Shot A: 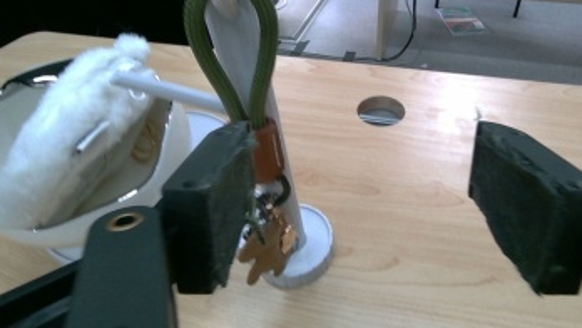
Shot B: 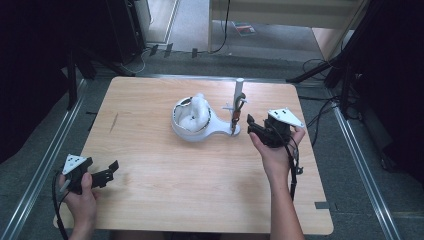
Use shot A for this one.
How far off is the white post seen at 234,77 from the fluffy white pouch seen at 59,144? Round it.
about 10 cm
